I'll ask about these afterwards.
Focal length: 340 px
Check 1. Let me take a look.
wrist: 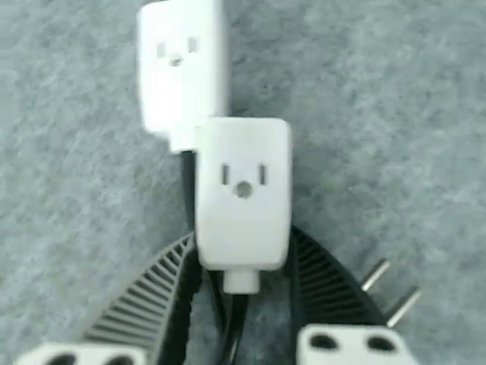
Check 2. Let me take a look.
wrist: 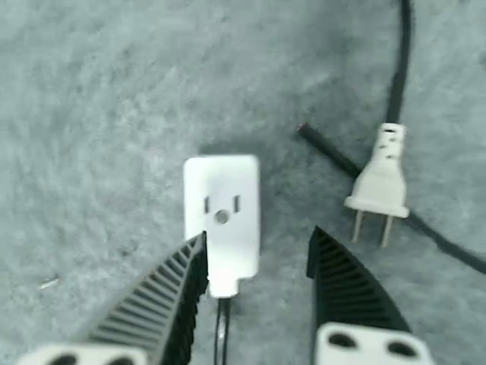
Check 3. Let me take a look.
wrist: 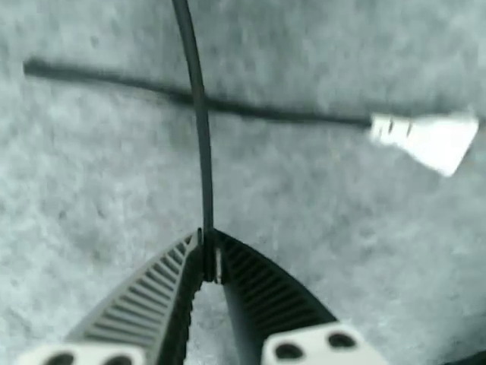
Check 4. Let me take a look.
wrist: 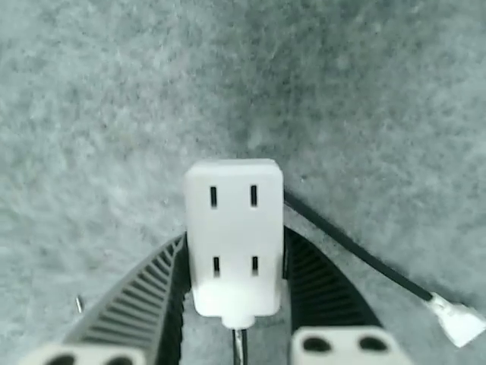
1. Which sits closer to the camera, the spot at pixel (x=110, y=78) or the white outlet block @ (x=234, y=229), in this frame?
That would be the white outlet block @ (x=234, y=229).
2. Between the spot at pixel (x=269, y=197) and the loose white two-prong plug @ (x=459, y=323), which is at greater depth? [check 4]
That would be the loose white two-prong plug @ (x=459, y=323).
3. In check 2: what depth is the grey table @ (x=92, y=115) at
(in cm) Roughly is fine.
I'd estimate 14 centimetres.
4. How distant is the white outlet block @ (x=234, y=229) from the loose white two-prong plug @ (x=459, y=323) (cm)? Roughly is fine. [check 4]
Straight line: 16 centimetres.
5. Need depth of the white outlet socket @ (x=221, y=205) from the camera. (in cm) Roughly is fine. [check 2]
About 13 centimetres.
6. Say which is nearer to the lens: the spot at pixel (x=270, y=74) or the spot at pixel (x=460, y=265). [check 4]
The spot at pixel (x=270, y=74), I think.
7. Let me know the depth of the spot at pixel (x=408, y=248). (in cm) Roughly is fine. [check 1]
I'd estimate 15 centimetres.
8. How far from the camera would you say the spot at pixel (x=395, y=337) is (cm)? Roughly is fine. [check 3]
Roughly 20 centimetres from the viewpoint.
